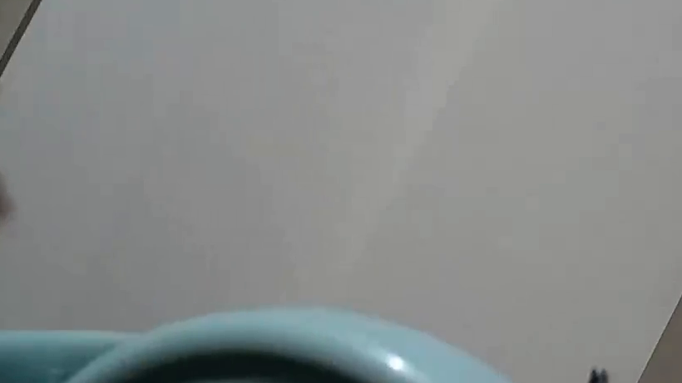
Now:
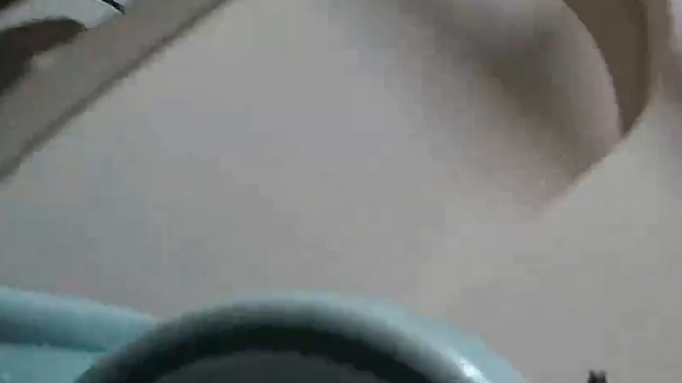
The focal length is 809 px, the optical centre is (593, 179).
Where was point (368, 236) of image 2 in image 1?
[361, 32]
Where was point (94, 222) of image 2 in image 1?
[92, 111]
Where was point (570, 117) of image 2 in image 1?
out of view
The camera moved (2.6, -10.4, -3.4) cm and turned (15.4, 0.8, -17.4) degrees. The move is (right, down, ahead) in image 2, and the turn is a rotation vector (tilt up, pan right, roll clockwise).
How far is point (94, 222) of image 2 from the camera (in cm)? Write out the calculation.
Match in image 1: (92, 111)
Lens distortion: too large to triangulate
Depth by eye ≈ 146.0 cm
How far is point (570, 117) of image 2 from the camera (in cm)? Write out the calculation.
Match in image 1: out of view, so can't triangulate
Depth by eye ≈ 169.1 cm
